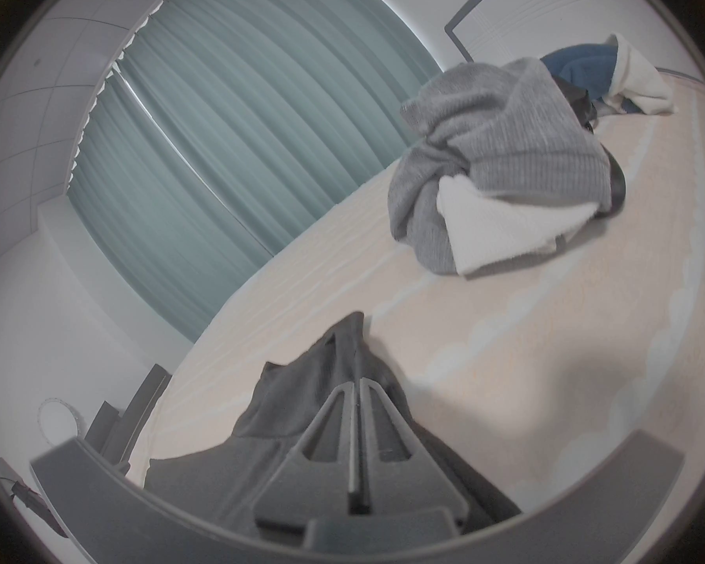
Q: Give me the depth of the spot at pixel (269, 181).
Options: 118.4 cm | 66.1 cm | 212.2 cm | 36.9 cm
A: 118.4 cm
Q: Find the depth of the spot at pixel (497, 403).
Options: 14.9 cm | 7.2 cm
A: 7.2 cm
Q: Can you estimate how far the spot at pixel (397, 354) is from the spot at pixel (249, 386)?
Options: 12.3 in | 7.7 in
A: 7.7 in
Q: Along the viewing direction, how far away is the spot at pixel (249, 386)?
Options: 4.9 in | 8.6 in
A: 8.6 in
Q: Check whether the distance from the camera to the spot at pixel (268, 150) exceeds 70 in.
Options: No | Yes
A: No
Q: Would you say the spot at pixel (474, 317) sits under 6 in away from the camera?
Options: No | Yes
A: Yes
